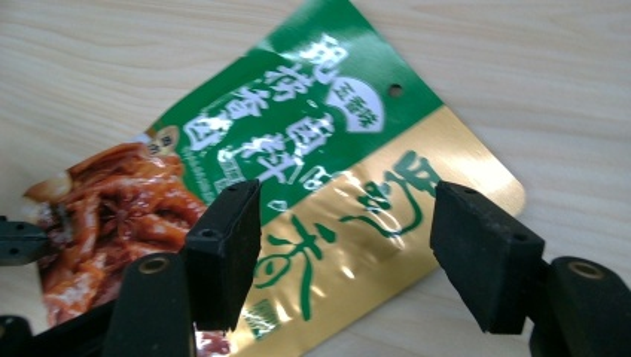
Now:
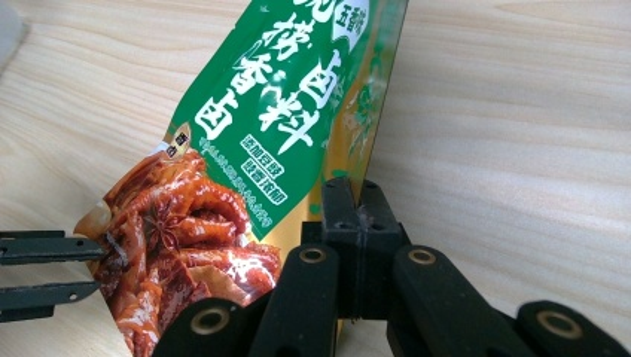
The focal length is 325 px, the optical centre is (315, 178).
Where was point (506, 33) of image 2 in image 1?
[423, 34]
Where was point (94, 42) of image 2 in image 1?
[47, 39]
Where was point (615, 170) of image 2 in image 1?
[506, 148]
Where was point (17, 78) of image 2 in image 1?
out of view
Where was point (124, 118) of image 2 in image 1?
[74, 111]
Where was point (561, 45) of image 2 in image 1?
[467, 44]
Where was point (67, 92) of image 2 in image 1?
[16, 87]
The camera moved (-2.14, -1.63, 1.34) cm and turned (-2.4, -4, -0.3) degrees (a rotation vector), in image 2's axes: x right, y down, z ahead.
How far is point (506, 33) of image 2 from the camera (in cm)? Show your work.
In image 1: (423, 34)
Lens distortion: small
Without the rotation = (423, 34) rotated by (2.4, 4, 0.3) degrees = (452, 14)
Shift in x = 452 - 506 = -54 px
Pixels from centre = 452 - 315 = 137 px
Depth = (focal length · move right - pixels from centre · move ahead) / shift = (325 · (-2.14) - 137 · 1.34) / (-54) = (-695.5 - 183.58) / (-54) = -879.08 / (-54) = 16.3 cm
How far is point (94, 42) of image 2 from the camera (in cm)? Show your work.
In image 1: (47, 39)
Lens distortion: small
Without the rotation = (47, 39) rotated by (2.4, 4, 0.3) degrees = (79, 29)
Shift in x = 79 - 94 = -15 px
Pixels from centre = 79 - 315 = -236 px
Depth = (focal length · move right - pixels from centre · move ahead) / shift = (325 · (-2.14) - (-236) · 1.34) / (-15) = (-695.5 - (-316.24)) / (-15) = -379.26 / (-15) = 25.3 cm
